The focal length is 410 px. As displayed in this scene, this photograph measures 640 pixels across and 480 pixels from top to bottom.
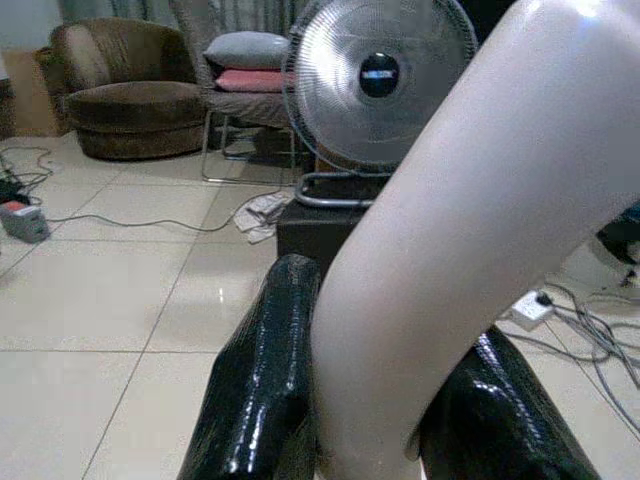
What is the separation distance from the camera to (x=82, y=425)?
30.57 inches

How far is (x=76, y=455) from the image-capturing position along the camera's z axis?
73.2 cm

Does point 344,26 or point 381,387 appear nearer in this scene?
point 381,387

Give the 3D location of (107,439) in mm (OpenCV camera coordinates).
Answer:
(-402, 385, 757)

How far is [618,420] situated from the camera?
0.80m

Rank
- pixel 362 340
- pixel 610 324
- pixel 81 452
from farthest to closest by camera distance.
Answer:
pixel 610 324
pixel 81 452
pixel 362 340

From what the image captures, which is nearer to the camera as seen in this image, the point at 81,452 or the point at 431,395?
the point at 431,395

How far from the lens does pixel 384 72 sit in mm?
850

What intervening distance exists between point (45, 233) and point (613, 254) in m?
1.70

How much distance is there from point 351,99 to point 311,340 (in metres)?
0.88

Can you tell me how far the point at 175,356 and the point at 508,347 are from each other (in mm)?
959

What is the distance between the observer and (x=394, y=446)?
0.220 feet

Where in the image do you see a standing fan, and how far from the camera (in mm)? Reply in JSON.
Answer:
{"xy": [377, 81], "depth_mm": 854}

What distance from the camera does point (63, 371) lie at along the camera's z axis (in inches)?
34.15

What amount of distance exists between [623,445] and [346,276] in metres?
0.98

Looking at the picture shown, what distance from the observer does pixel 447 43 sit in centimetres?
86.4

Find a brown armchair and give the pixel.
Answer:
(130, 99)

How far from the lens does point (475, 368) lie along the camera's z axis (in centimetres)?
5.8

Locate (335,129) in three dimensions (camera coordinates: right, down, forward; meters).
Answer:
(0.032, -0.233, 0.893)

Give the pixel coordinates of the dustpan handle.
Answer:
(470, 200)
